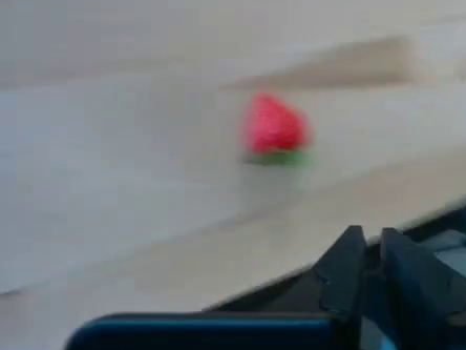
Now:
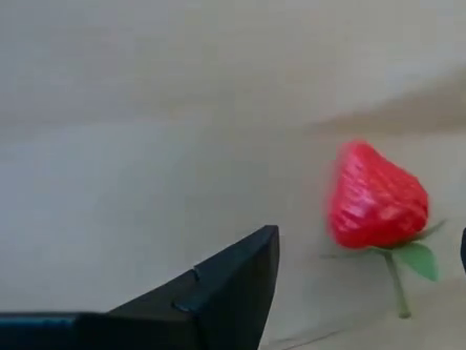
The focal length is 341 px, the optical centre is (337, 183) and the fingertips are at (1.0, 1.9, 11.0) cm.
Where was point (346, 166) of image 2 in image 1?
[253, 108]
